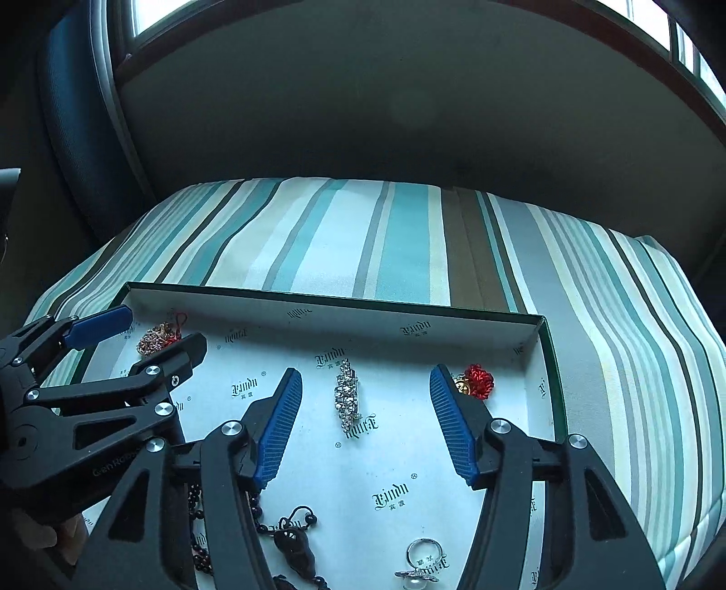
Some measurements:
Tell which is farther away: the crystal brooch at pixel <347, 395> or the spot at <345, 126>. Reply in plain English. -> Probably the spot at <345, 126>.
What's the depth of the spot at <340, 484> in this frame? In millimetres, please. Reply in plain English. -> The depth is 123 mm.
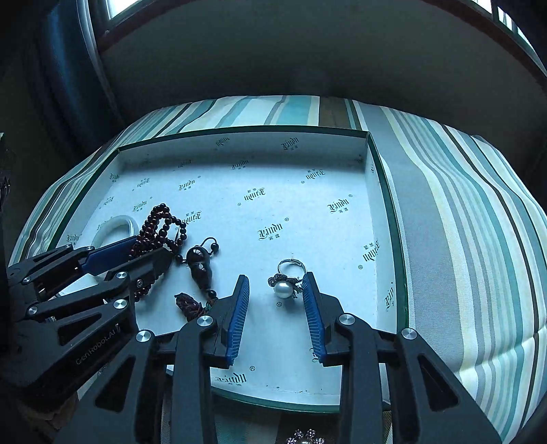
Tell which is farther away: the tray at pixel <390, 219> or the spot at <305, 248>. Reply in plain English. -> Probably the spot at <305, 248>.
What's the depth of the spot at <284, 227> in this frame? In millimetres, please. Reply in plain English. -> The depth is 158 mm.
